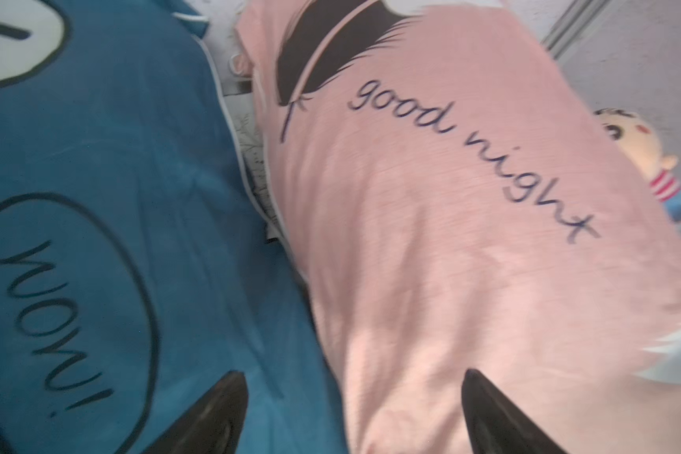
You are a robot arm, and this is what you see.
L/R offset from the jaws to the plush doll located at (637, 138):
Right 0.314 meters.
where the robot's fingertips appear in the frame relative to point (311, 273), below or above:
Below.
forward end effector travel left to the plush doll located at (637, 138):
0.259 meters.
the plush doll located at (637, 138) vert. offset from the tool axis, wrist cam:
Up 0.042 meters.
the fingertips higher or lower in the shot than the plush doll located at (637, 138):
Lower.
